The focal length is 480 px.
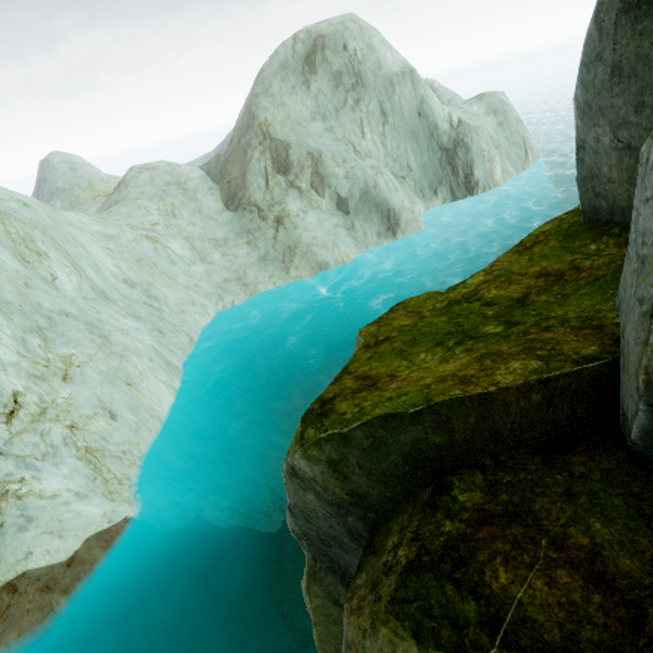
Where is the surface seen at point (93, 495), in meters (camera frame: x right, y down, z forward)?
(-6.71, 4.89, 13.39)

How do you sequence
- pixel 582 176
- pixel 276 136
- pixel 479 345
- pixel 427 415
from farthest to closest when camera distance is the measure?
pixel 276 136, pixel 582 176, pixel 479 345, pixel 427 415

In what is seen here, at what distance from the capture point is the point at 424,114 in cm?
3584

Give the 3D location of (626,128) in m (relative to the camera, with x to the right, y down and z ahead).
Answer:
(3.57, -2.33, 5.86)

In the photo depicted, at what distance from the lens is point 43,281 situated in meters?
17.9

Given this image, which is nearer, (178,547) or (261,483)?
(178,547)

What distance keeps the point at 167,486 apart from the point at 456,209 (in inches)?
1160

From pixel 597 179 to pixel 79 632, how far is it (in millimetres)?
14042

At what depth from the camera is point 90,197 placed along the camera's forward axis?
51.6 m

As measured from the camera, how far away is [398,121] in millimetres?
35052

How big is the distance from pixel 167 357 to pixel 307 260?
439 inches

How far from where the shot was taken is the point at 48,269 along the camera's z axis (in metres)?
18.4

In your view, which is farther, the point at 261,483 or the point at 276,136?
the point at 276,136

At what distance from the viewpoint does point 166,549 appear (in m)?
13.5

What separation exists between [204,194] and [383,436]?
1213 inches

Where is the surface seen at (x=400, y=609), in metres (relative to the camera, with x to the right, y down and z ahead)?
(0.55, 2.12, 3.47)

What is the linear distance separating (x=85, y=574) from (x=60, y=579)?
0.56m

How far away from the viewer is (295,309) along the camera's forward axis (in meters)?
27.7

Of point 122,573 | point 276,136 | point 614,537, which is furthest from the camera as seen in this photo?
point 276,136

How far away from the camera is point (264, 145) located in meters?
32.0

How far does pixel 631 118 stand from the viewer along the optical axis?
575 centimetres

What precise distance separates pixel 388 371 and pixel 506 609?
8.45ft

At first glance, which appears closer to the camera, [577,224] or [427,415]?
[427,415]
